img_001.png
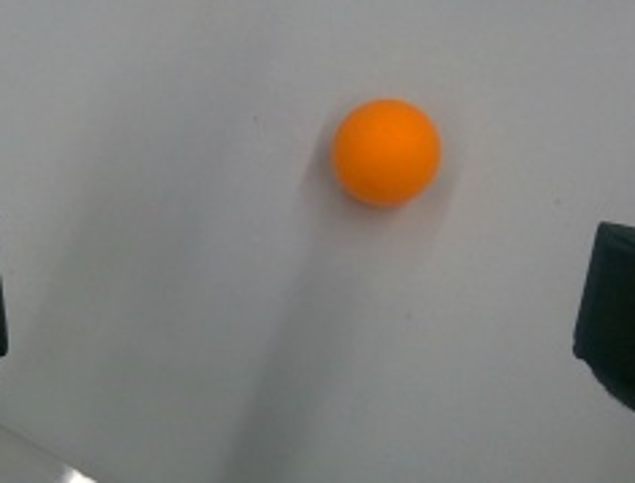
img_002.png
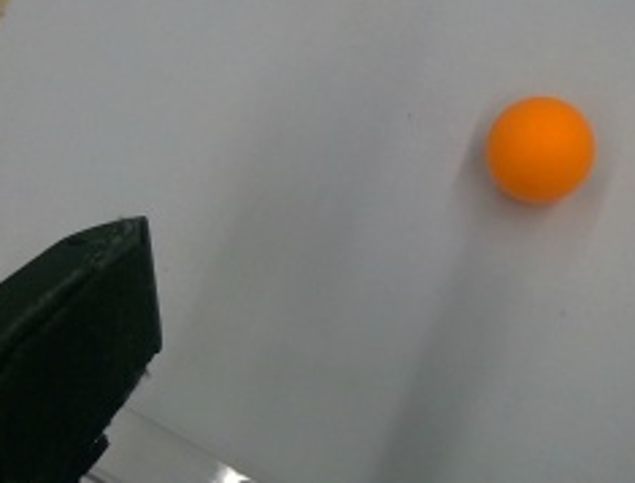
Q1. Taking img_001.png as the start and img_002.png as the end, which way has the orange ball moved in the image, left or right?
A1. Right

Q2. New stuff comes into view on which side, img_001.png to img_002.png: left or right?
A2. Left

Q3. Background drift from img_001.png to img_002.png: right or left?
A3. Right

